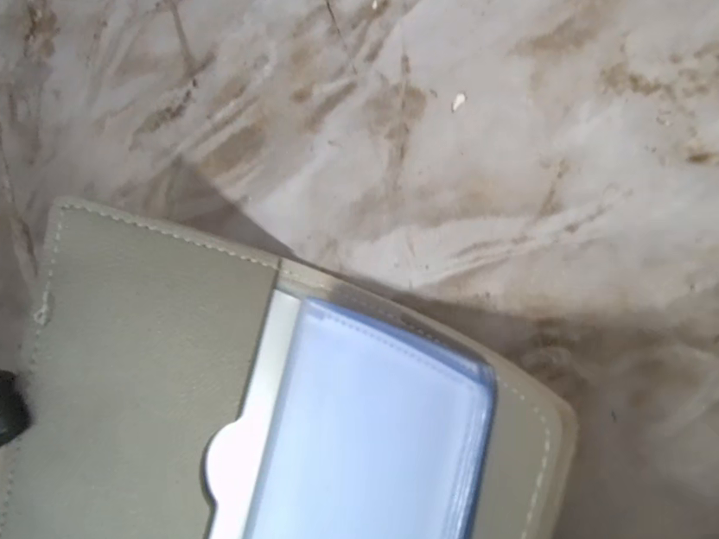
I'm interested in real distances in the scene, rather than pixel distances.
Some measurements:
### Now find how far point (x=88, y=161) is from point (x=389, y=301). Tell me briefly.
Roughly 129 millimeters.

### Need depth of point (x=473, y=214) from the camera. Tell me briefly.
Its depth is about 128 millimeters.

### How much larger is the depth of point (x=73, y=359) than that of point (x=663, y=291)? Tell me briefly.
Point (x=73, y=359) is 78 millimeters farther back.

